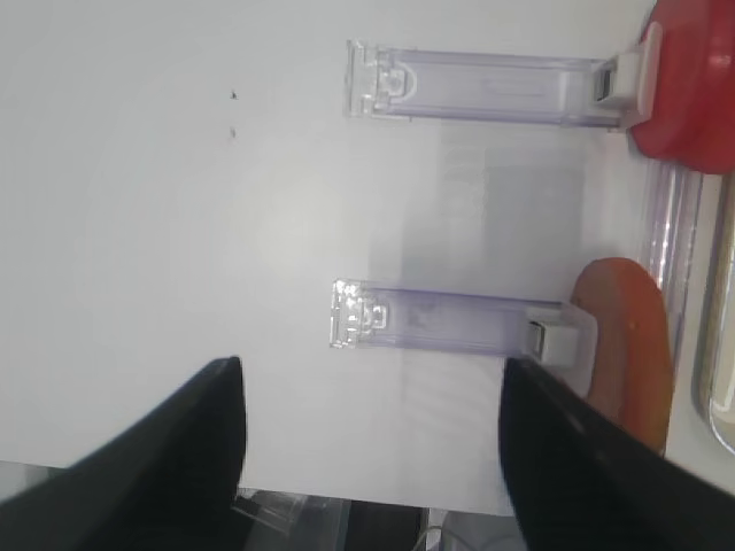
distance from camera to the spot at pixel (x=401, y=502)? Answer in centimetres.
33.3

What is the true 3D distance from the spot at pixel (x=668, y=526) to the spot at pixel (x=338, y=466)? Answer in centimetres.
29.2

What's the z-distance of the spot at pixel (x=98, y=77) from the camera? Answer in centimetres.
31.5

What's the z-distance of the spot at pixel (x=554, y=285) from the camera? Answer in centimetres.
31.2

